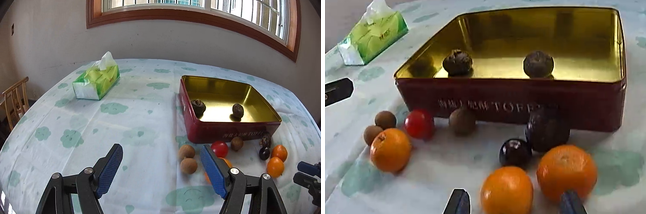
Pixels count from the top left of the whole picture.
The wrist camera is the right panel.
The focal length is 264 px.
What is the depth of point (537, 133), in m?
0.21
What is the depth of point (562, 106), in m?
0.22
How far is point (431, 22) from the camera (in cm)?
53.3
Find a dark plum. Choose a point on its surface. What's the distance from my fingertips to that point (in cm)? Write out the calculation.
Where the fingertips would meet: at (516, 202), depth ~ 12.9 cm
Dark plum: at (514, 153), depth ~ 20.0 cm
Ahead = object depth - fingertip depth = 20.0 - 12.9 = 7.1 cm
Right of the fingertips ~ -0.1 cm
Down from the fingertips ~ -1.9 cm
Total distance = sqrt(ahead**2 + right**2 + down**2) = sqrt(7.1**2 + (-0.1)**2 + (-1.9)**2) = 7.4 cm
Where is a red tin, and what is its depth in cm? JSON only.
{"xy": [515, 104], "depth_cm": 23.2}
